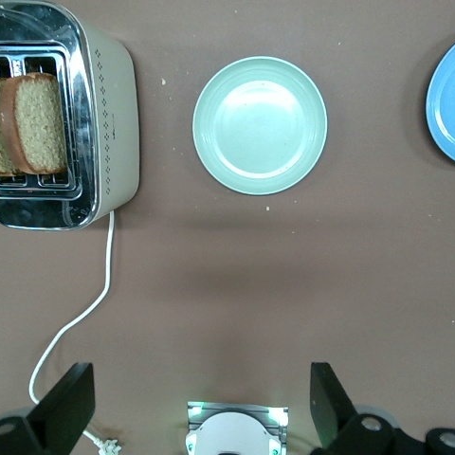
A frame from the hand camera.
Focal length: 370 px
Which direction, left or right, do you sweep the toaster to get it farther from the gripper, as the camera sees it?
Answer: Left
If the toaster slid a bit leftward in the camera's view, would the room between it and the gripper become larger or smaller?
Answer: Larger
